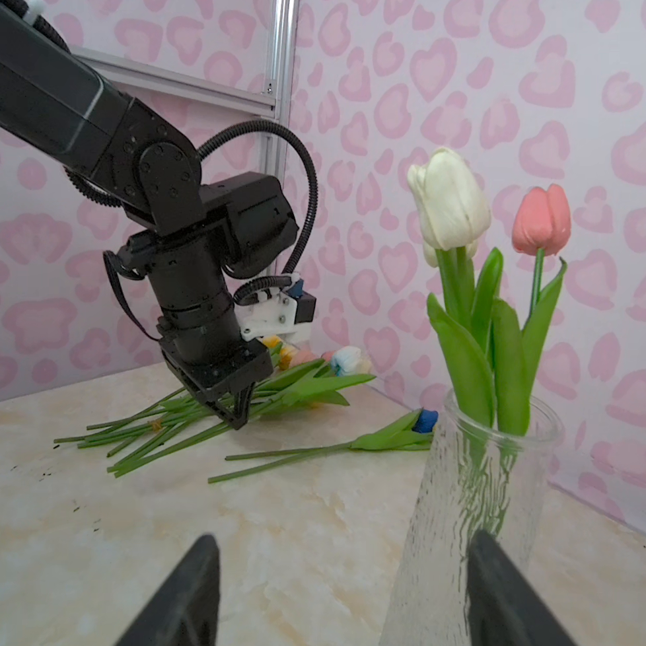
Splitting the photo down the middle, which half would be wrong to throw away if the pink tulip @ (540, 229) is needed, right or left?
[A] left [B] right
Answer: B
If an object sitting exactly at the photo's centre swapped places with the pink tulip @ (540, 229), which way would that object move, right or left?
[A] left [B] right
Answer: B
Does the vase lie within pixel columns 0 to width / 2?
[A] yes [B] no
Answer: B
